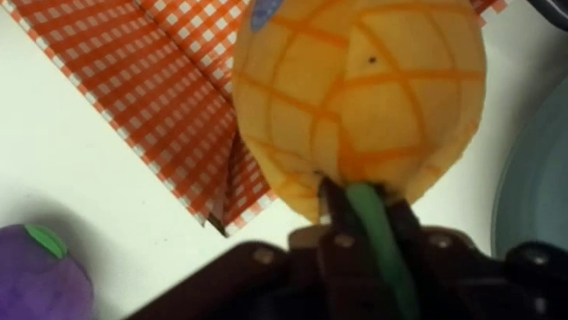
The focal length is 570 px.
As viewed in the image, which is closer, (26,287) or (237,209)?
(237,209)

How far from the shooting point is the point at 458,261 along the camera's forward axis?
12.3 cm

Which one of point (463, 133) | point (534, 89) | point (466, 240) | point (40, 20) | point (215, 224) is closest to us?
point (466, 240)

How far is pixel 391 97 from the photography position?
0.14 meters

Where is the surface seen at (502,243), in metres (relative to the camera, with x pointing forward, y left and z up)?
(0.347, -0.128, -0.049)

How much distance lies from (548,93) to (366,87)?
24.7 cm

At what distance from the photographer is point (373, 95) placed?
144mm

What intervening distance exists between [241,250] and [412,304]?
0.04 meters

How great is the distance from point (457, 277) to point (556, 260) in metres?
0.02

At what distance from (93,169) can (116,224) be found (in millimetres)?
40

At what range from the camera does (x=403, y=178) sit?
0.506 feet

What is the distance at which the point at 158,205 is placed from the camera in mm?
373

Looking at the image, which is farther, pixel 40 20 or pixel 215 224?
pixel 215 224

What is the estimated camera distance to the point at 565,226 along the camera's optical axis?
0.37m

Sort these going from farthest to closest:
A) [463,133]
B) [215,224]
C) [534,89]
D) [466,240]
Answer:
[534,89]
[215,224]
[463,133]
[466,240]

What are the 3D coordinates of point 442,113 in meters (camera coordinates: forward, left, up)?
(0.151, -0.041, 0.012)

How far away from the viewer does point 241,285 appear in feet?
0.36

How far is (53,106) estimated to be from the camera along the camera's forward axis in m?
0.35

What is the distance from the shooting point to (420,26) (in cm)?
14.7

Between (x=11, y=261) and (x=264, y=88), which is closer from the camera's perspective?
(x=264, y=88)

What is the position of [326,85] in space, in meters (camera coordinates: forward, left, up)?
(0.147, -0.011, 0.019)

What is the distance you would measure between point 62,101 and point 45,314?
0.13 metres

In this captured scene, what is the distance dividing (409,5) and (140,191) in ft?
0.86
